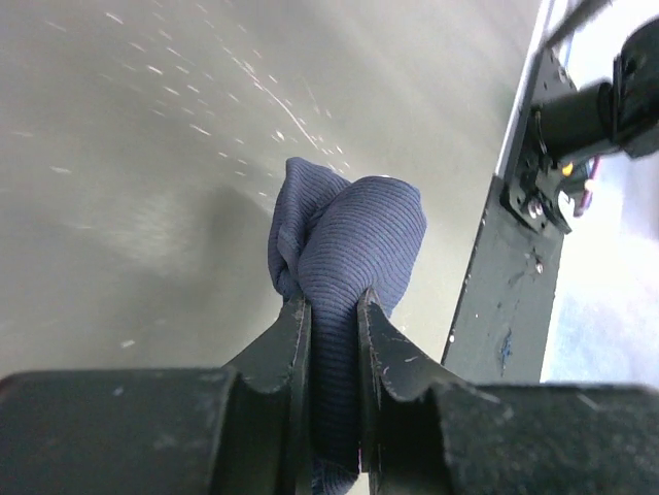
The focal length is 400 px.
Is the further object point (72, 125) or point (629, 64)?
point (629, 64)

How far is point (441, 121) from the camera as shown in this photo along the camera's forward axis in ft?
1.03

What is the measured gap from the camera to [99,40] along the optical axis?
0.18 m

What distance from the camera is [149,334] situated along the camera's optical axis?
0.591 feet

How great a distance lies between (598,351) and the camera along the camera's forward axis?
406mm

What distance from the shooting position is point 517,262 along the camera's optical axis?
0.35 metres

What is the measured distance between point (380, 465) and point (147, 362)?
0.14m

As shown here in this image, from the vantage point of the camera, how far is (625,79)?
0.975ft

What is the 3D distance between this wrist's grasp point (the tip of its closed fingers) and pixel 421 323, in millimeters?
145

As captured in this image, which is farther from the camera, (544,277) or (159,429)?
(544,277)

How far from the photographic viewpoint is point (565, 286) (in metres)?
0.39

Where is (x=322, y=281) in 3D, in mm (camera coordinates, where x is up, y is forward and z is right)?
(-10, 129, -4)

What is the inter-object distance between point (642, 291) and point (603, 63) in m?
0.30

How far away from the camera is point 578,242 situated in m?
0.41

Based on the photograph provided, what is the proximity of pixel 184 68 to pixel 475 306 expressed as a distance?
0.831 ft

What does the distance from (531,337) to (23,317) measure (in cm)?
34.9

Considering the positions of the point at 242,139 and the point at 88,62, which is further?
the point at 242,139

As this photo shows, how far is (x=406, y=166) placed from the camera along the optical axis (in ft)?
0.94

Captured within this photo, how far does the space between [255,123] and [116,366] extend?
0.14 metres

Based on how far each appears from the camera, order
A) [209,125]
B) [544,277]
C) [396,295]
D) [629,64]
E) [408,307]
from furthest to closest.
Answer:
[544,277] > [629,64] > [408,307] > [209,125] > [396,295]

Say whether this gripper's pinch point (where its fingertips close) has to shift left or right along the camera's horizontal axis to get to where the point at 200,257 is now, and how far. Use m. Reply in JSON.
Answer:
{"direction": "left", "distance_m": 0.067}

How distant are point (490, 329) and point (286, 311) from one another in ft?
0.80

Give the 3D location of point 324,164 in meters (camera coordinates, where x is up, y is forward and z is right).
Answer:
(0.051, 0.245, -0.006)

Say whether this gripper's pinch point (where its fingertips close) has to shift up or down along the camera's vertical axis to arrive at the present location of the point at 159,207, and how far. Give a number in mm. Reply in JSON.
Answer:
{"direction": "up", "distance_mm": 38}

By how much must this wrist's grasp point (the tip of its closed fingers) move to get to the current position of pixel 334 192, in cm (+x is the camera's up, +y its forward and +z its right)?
(4.5, 3.5, -0.1)

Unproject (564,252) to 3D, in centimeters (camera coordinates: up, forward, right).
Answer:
(-0.4, 39.3, 22.6)

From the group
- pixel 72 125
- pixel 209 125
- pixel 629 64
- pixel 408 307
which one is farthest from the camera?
pixel 629 64
